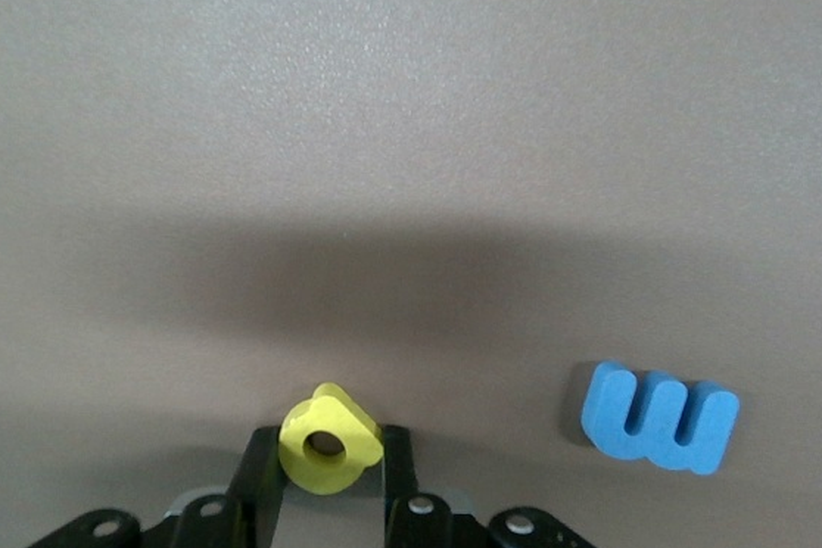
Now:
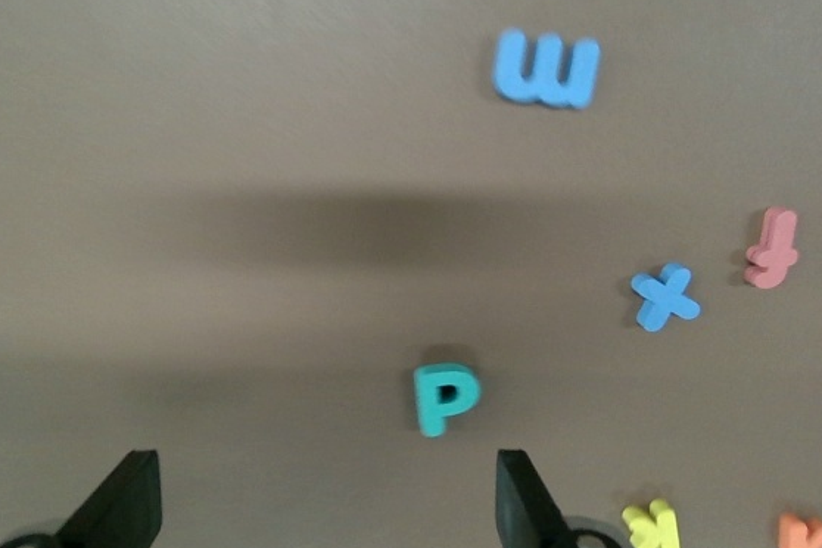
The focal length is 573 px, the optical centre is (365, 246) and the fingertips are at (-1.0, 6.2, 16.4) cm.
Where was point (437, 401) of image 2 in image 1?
out of view
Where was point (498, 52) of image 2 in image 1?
[593, 393]
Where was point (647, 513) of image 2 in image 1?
out of view
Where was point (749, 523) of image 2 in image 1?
out of view
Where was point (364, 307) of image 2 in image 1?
out of view
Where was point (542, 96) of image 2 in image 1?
[652, 456]
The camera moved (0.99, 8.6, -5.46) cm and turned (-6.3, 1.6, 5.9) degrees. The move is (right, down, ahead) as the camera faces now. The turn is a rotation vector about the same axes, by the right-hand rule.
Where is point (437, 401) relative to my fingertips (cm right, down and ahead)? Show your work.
Same point in image 1: out of view, so can't triangulate
Depth by eye ~ 24.5 cm
Right of the camera = (x - centre x) * depth / focal length = (437 - 365) * 24.5 / 573 = 3.1 cm
Down from the camera = (y - centre y) * depth / focal length = (401 - 246) * 24.5 / 573 = 6.6 cm
Offset = (right, down, depth) - fingertips = (3.1, 6.6, 24.5) - (-1.0, 6.2, 16.4) = (4.1, 0.4, 8.1) cm
Would closing now pinch that exact spot? no
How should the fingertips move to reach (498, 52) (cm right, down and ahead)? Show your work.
Same point in image 1: (593, 393)
Lens distortion: small
Corrected for the turn = (593, 393) rotated by (6.3, -1.6, -5.9) degrees = (581, 304)
Disparity in y = 304 - 52 = 252 px
Pixels from centre = 304 - 246 = 58 px
Depth = (focal length * move down - pixels from centre * move ahead) / disparity = (573 * 8.6 - 58 * (-5.46)) / 252 = (4927.8 - (-316.68)) / 252 = 5244.48 / 252 = 20.8 cm
Right of the camera = (x - centre x) * depth / focal length = (498 - 365) * 20.8 / 573 = 4.8 cm
Down from the camera = (y - centre y) * depth / focal length = (52 - 246) * 20.8 / 573 = -7.0 cm
Offset = (right, down, depth) - fingertips = (4.8, -7.0, 20.8) - (-1.0, 6.2, 16.4) = (5.8, -13.2, 4.4) cm
Would closing now pinch that exact spot? no
